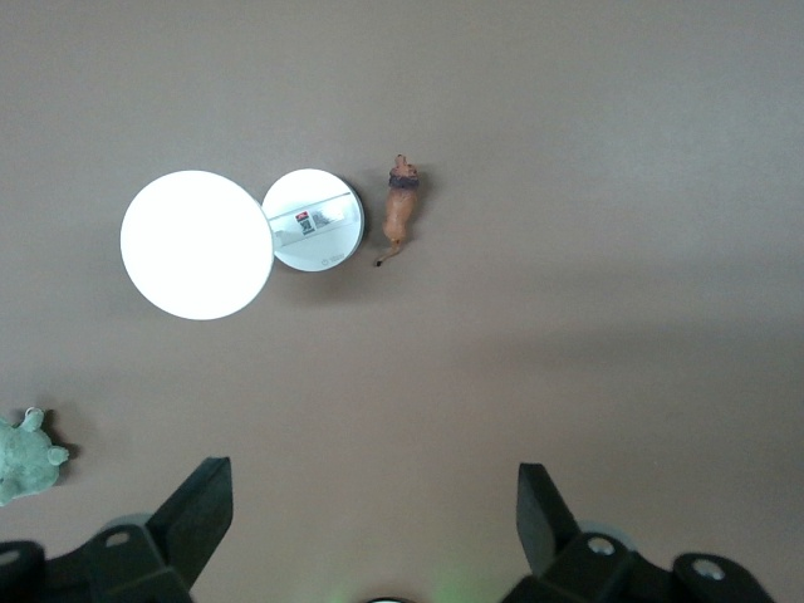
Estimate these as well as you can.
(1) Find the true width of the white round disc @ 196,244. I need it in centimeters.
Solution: It's about 11.7 cm across.
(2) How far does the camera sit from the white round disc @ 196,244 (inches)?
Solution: About 15.0 in.
